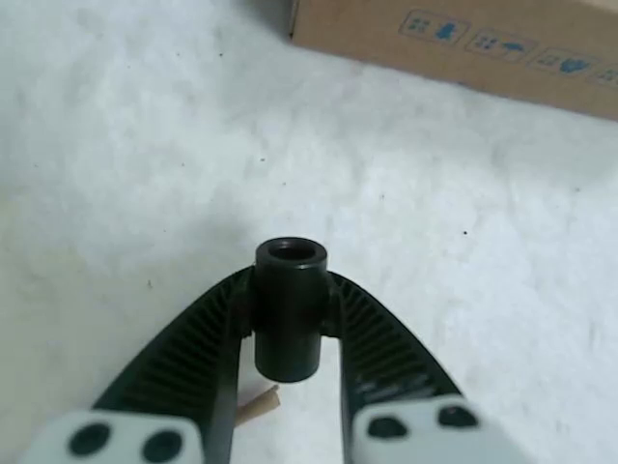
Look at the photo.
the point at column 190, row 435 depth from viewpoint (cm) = 7
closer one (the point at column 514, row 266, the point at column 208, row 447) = point at column 208, row 447
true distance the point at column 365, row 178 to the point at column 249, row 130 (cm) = 4
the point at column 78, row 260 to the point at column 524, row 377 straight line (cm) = 15
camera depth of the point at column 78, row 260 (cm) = 13
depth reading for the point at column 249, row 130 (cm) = 15
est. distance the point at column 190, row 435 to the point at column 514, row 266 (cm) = 12
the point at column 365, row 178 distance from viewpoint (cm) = 15
